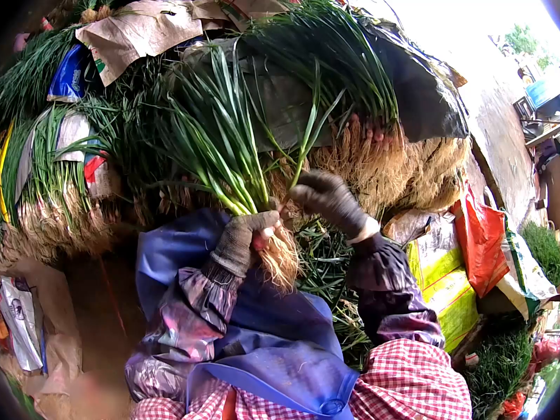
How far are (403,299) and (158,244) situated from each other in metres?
0.398

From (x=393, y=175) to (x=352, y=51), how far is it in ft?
0.992

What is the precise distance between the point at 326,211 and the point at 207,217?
7.67 inches

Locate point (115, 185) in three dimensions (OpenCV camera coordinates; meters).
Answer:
(-0.512, -0.077, 0.524)

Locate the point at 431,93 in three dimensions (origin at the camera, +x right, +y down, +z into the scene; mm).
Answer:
(334, -259, 337)

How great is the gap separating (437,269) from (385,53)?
103.1 cm

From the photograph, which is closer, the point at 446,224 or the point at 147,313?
the point at 147,313

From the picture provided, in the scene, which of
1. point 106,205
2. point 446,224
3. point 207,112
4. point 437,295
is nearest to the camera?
point 207,112

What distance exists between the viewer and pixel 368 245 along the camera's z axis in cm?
30.0

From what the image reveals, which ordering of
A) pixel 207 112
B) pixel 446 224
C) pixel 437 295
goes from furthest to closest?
pixel 446 224
pixel 437 295
pixel 207 112

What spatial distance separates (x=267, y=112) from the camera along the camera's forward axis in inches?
16.01

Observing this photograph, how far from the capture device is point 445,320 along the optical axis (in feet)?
2.405

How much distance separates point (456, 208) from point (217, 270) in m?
1.295

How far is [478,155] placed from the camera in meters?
1.170

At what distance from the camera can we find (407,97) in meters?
0.368

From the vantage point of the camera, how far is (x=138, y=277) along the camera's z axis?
29.3 cm

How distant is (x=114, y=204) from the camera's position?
0.534 meters

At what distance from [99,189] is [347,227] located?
66.5 centimetres

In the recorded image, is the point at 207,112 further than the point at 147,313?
Yes

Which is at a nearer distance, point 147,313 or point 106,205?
point 147,313

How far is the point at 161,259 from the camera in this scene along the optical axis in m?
0.302

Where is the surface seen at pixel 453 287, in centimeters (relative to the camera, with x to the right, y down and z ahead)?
(93.4, 41.8, 81.9)

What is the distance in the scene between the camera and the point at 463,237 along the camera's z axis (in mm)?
901
